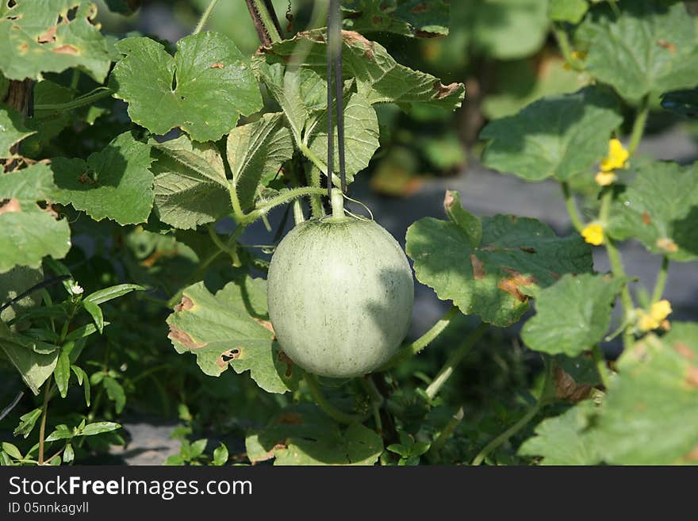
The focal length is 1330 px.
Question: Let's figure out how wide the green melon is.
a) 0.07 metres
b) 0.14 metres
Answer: b

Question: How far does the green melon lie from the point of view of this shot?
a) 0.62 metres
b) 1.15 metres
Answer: b

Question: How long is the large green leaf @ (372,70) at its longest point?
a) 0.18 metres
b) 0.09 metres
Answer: a

